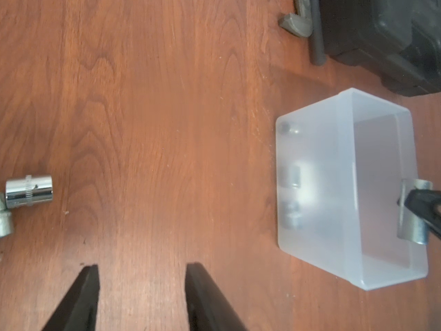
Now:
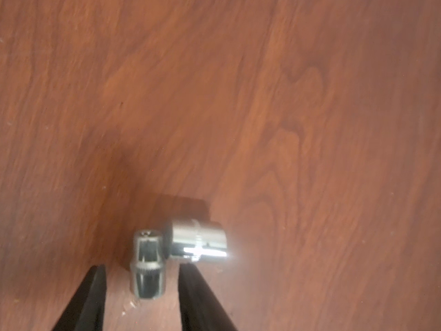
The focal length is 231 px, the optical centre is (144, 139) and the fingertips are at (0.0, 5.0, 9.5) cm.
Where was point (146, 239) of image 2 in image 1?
out of view
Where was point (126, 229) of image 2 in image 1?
out of view
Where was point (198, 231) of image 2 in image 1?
[28, 181]
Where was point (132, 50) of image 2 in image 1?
out of view
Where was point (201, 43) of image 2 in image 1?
[12, 51]
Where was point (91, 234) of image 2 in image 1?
out of view
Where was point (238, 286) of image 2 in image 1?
[85, 221]
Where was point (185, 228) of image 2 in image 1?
[17, 181]
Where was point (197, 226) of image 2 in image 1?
[28, 178]
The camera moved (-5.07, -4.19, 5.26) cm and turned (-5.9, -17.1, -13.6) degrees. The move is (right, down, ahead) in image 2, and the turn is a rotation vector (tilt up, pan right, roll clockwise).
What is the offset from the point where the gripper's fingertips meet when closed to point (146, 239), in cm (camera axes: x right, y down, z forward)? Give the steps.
In image 1: out of view, so can't triangulate
Estimated depth ≈ 10.0 cm
Right of the camera ≈ 0.1 cm
Down from the camera ≈ 4.0 cm
From the fingertips = (right, down, depth) - fingertips = (0.1, 4.0, 10.0) - (0.0, 5.0, 9.5) = (0.1, -1.0, 0.5) cm
Would closing now pinch that exact spot? maybe
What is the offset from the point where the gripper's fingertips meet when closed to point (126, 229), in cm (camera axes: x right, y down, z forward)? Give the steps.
In image 1: out of view, so can't triangulate
Estimated depth ≈ 11.0 cm
Right of the camera ≈ -0.9 cm
Down from the camera ≈ 4.0 cm
From the fingertips = (right, down, depth) - fingertips = (-0.9, 4.0, 11.0) - (0.0, 5.0, 9.5) = (-0.9, -1.0, 1.5) cm
Would closing now pinch that exact spot? no
